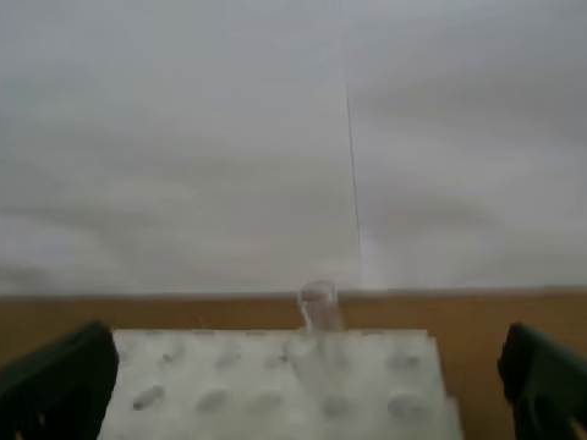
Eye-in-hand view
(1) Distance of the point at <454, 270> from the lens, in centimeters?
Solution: 33.7 centimeters
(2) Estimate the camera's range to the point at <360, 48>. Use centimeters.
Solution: 26.9 centimeters
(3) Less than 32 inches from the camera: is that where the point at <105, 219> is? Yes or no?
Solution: Yes
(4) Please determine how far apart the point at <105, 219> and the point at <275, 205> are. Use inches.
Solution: 6.5 inches
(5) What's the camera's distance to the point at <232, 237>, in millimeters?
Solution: 360 millimeters
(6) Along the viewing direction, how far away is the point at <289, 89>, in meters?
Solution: 0.291 meters
